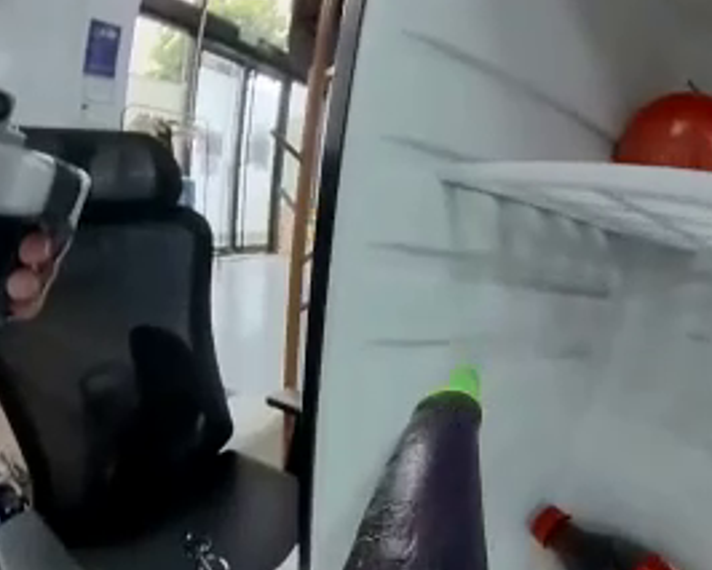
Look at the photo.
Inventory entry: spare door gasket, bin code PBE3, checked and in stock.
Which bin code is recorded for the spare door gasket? The bin code recorded for it is PBE3.
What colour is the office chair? The office chair is black.
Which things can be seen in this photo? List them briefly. Office chair, fridge interior, shelf, eggplant, red fruit, red-capped bottle, glass doors
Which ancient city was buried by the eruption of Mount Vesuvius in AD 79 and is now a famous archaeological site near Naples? The city was Pompeii.
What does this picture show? It shows the inside of an open fridge with a purple eggplant-like object in front and a red fruit on a shelf, beside a black office chair in a room with glass doors.
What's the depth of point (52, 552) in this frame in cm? Roughly 35.2 cm.
